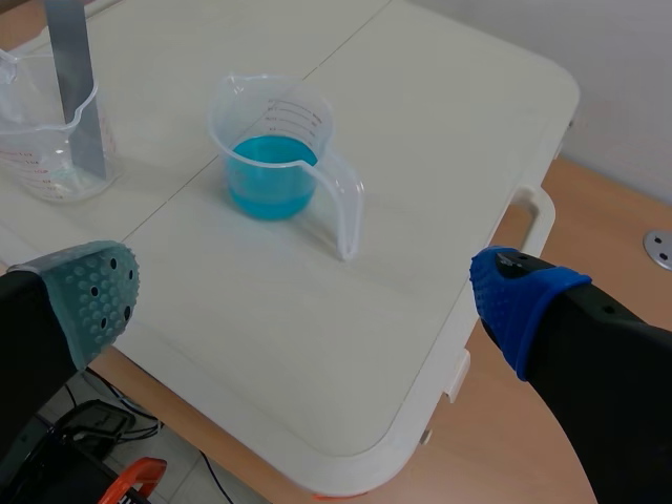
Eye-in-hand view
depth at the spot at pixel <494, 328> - 10.2cm
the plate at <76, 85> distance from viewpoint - 29.9cm
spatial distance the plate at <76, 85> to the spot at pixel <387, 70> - 30.4cm
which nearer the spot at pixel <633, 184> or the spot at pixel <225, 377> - the spot at pixel <225, 377>
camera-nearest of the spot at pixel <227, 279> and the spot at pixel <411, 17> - the spot at pixel <227, 279>
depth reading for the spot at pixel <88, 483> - 41.3cm
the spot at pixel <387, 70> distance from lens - 45.7cm
